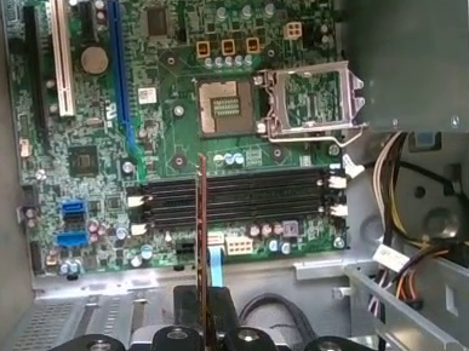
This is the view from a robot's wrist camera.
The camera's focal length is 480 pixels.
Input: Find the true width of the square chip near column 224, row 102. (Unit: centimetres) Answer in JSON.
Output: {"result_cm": 4.0}
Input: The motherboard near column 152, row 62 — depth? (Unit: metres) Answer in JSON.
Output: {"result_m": 0.356}
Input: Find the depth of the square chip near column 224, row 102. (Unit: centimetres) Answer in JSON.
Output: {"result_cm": 35.8}
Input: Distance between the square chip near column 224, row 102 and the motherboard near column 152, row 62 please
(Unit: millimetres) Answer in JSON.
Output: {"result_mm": 62}
